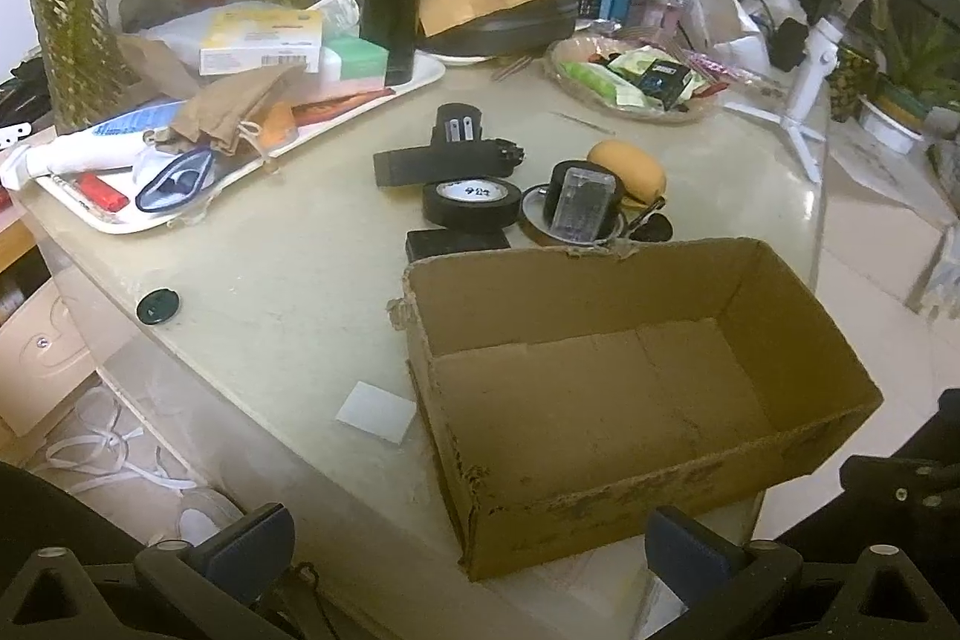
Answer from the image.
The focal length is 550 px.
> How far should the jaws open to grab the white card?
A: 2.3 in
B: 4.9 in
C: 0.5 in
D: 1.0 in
D
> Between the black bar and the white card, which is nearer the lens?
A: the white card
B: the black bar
A
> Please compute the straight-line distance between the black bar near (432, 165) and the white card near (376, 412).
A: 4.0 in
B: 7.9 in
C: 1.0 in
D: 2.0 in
B
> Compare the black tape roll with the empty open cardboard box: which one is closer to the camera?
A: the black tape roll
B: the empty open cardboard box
B
